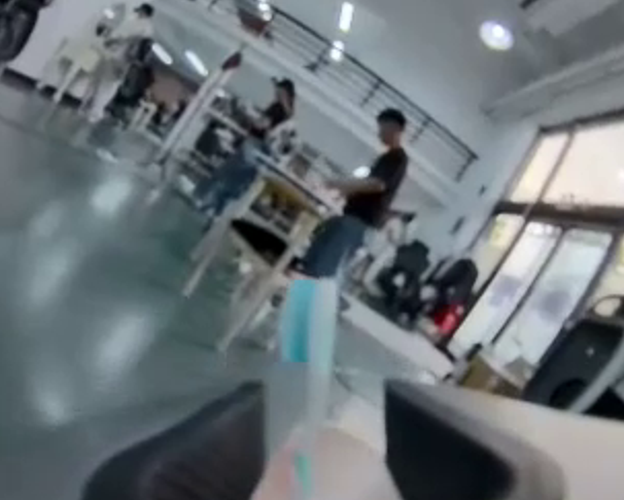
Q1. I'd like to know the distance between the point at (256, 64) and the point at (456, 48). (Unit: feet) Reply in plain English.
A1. Straight-line distance, the point at (256, 64) to the point at (456, 48): 12.6 feet.

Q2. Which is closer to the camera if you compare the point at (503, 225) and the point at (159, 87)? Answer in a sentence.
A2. Of the point at (503, 225) and the point at (159, 87), nearest the camera position is the point at (503, 225).

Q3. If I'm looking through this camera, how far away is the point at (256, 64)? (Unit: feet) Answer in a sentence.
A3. From the lens, the point at (256, 64) is about 16.4 feet away.

